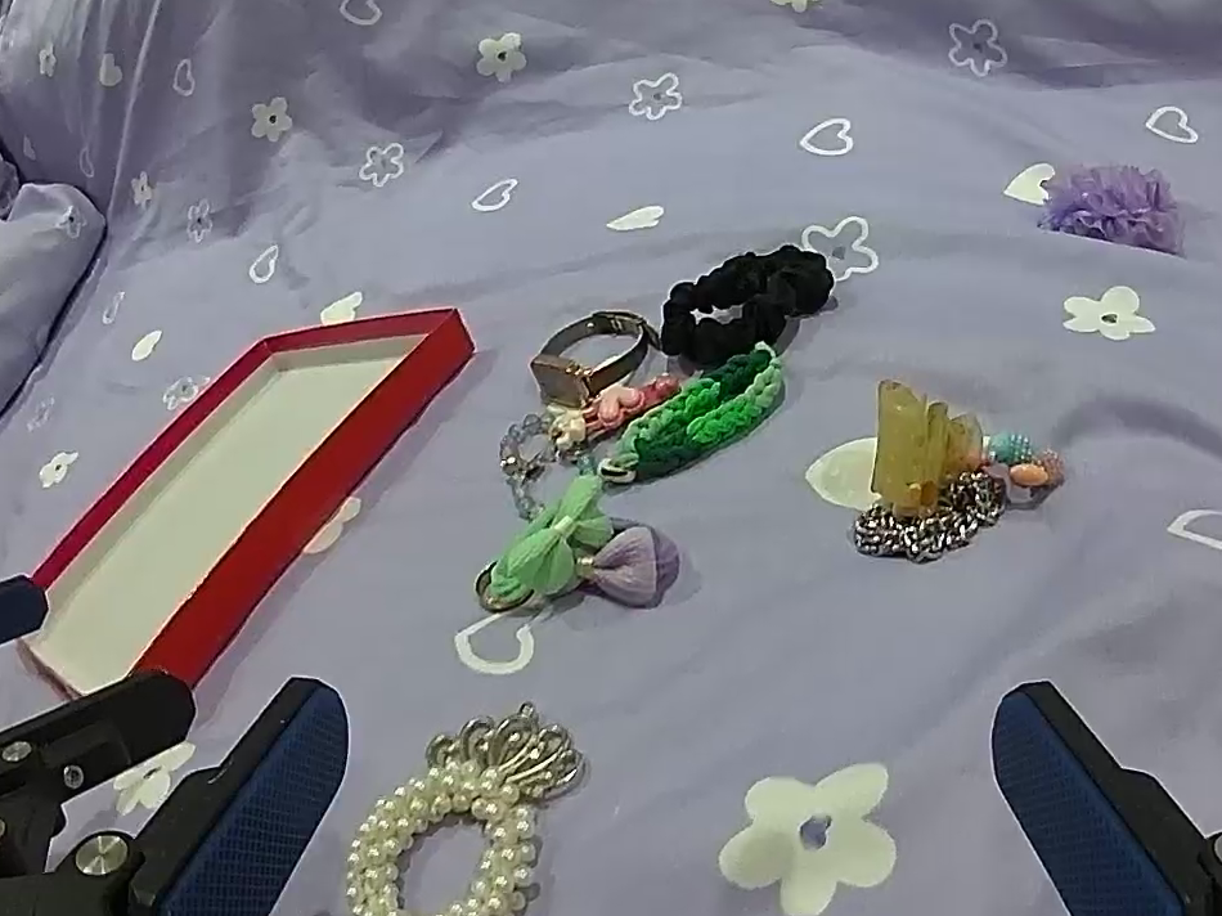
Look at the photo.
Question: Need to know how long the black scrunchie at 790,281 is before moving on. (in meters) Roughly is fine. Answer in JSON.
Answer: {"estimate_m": 0.09}

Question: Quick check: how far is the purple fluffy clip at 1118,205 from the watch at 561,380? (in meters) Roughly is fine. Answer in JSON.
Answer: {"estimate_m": 0.29}

